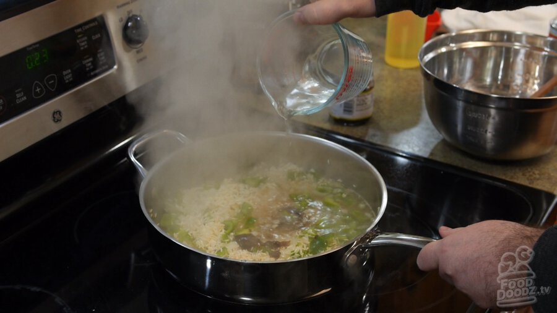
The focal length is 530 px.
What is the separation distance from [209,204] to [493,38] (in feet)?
2.71

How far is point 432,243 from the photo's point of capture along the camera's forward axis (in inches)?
29.6

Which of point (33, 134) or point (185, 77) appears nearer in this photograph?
point (33, 134)

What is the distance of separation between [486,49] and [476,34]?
46mm

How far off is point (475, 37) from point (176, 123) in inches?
30.4

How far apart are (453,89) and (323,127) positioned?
33cm

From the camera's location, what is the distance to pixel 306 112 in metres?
0.98

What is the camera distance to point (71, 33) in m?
0.87

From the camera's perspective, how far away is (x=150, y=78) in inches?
41.4

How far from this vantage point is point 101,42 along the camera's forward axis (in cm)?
92

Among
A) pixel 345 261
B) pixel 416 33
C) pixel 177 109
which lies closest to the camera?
pixel 345 261

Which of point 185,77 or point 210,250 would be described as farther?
point 185,77

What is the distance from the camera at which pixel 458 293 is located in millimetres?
843

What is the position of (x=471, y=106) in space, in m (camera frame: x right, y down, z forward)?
(0.39, -0.10, 1.08)

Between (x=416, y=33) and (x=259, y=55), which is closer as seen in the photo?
(x=259, y=55)

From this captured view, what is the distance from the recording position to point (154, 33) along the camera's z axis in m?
1.02

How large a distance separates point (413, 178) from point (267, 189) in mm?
306

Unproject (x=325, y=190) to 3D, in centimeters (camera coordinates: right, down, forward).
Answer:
(10, 7, 111)

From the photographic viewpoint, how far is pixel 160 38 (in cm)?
104

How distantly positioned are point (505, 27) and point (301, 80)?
101 cm

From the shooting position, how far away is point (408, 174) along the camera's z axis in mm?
1125

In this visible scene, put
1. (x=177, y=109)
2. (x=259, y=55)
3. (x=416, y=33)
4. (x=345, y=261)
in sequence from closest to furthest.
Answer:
(x=345, y=261)
(x=259, y=55)
(x=177, y=109)
(x=416, y=33)

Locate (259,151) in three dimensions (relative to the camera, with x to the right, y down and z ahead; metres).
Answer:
(-0.04, -0.01, 1.13)
